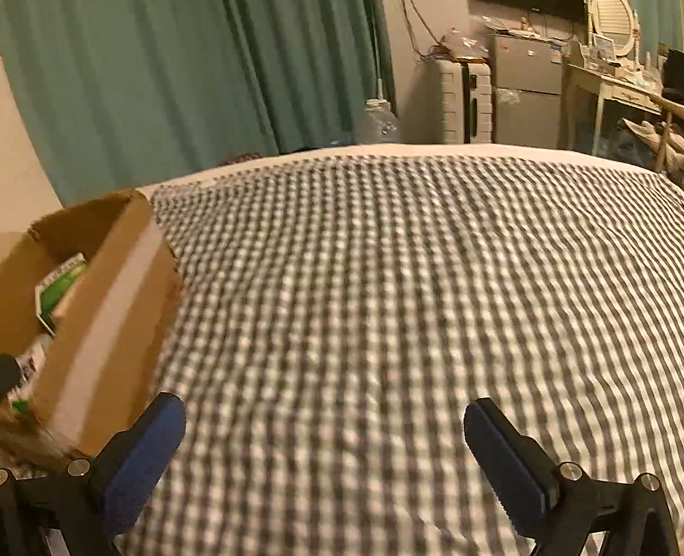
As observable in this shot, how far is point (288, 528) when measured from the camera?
17.8 cm

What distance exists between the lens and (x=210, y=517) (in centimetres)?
18.5

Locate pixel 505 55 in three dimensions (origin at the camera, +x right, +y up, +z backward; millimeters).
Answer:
(797, 1081, -1211)

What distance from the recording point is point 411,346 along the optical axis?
0.280m

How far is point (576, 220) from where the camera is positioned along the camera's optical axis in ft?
1.184

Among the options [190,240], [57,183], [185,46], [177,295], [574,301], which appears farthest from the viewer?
[185,46]

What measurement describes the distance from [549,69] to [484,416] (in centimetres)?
186.9

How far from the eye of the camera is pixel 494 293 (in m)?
0.305

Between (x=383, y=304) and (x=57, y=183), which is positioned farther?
(x=57, y=183)

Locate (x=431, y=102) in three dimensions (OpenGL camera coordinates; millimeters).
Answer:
(513, 1000, -1675)

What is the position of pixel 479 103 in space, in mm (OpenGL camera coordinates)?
(684, 866, -1396)

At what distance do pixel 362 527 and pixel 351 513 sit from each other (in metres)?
0.013

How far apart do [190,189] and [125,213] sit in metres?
0.321

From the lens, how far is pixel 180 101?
1159 millimetres

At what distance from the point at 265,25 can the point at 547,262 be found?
2107 millimetres

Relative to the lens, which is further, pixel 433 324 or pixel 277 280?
pixel 277 280

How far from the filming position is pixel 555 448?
19.0 centimetres

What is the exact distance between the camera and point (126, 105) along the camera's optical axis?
0.889 metres

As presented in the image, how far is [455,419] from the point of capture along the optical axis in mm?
226

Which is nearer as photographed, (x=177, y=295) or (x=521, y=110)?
(x=177, y=295)

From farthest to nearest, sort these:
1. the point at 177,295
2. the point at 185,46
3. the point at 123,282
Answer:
the point at 185,46, the point at 177,295, the point at 123,282

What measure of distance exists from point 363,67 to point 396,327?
6.491ft

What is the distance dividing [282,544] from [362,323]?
20.0cm
